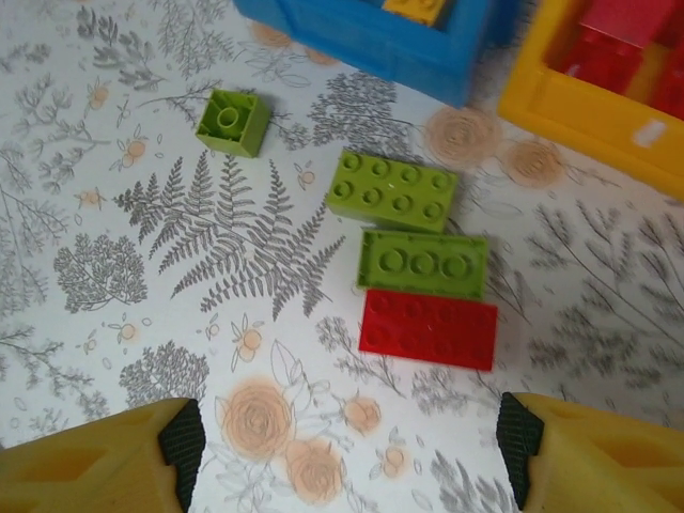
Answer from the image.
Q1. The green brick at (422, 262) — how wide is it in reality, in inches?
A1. 1.2

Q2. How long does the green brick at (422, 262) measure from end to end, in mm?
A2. 63

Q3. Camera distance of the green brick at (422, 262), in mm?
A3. 215

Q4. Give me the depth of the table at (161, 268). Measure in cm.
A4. 25.6

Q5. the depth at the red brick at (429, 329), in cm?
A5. 19.8

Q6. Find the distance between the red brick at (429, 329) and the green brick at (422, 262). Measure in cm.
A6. 3.6

